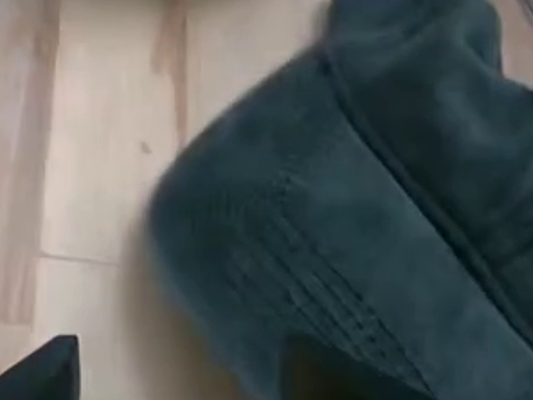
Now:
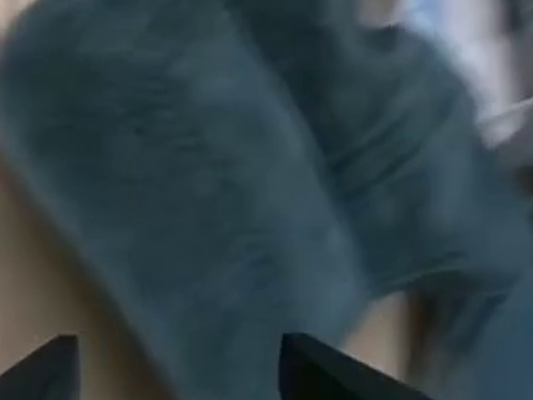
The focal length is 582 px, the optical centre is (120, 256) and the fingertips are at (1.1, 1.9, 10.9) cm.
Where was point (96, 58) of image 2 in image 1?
[228, 184]
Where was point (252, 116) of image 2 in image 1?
[370, 210]
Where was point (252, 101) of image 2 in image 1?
[368, 198]
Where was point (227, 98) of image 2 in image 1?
[344, 198]
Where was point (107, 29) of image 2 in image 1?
[240, 159]
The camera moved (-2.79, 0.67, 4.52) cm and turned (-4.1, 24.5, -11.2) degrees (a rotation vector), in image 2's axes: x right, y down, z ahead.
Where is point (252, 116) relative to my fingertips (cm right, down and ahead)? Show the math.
Same point in image 1: (370, 210)
Lens distortion: small
Corrected for the turn = (370, 210) rotated by (4.1, -24.5, 11.2) degrees = (117, 195)
Shift in x = 117 - 252 = -135 px
Pixels from centre = 117 - 120 = -3 px
Depth = (focal length * move right - pixels from centre * move ahead) / shift = (582 * (-2.79) - (-3) * 4.52) / (-135) = (-1623.78 - (-13.56)) / (-135) = -1610.22 / (-135) = 11.9 cm
Right of the camera = (x - centre x) * depth / focal length = (252 - 120) * 11.9 / 582 = 2.7 cm
Down from the camera = (y - centre y) * depth / focal length = (116 - 256) * 11.9 / 582 = -2.9 cm
From the fingertips = (right, down, depth) - fingertips = (2.7, -2.9, 11.9) - (1.1, 1.9, 10.9) = (1.6, -4.8, 1.0) cm
Between the fingers? no
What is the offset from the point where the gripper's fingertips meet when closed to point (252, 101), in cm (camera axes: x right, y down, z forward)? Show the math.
Same point in image 1: (368, 198)
Lens distortion: small
Corrected for the turn = (368, 198) rotated by (4.1, -24.5, 11.2) degrees = (117, 184)
Shift in x = 117 - 252 = -135 px
Pixels from centre = 117 - 120 = -3 px
Depth = (focal length * move right - pixels from centre * move ahead) / shift = (582 * (-2.79) - (-3) * 4.52) / (-135) = (-1623.78 - (-13.56)) / (-135) = -1610.22 / (-135) = 11.9 cm
Right of the camera = (x - centre x) * depth / focal length = (252 - 120) * 11.9 / 582 = 2.7 cm
Down from the camera = (y - centre y) * depth / focal length = (101 - 256) * 11.9 / 582 = -3.2 cm
From the fingertips = (right, down, depth) - fingertips = (2.7, -3.2, 11.9) - (1.1, 1.9, 10.9) = (1.6, -5.1, 1.0) cm
Between the fingers? no
